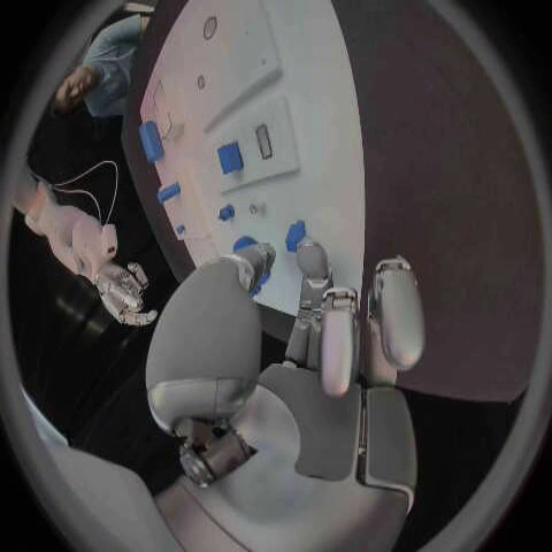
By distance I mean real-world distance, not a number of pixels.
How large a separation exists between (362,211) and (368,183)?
1.8cm

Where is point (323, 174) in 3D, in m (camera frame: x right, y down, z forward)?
(0.037, -0.065, 0.112)

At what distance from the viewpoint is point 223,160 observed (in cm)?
12.6

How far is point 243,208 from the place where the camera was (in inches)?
7.07

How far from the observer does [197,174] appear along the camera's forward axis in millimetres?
184

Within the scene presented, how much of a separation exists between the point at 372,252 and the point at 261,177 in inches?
4.56

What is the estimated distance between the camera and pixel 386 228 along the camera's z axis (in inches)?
4.24

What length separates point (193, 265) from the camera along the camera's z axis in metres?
0.37

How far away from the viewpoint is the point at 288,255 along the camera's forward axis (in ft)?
0.59

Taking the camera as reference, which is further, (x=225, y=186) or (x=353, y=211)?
(x=225, y=186)

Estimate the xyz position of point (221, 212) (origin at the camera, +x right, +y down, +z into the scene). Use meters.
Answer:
(-0.072, -0.064, 0.183)

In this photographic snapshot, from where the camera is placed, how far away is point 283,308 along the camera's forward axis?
0.24m

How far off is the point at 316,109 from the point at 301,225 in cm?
8.2

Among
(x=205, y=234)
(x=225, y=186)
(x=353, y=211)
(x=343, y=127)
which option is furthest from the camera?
(x=205, y=234)

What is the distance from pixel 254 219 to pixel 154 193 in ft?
1.11

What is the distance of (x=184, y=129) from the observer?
156 millimetres

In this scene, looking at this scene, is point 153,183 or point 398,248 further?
point 153,183

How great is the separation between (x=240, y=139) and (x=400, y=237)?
16.0cm

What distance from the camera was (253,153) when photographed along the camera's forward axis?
127mm

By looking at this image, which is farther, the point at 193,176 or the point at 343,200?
the point at 193,176

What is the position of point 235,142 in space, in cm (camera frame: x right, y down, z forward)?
(-4.2, -10.5, 12.9)

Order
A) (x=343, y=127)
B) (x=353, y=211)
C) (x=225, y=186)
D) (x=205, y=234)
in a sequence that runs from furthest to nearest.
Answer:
(x=205, y=234)
(x=225, y=186)
(x=353, y=211)
(x=343, y=127)
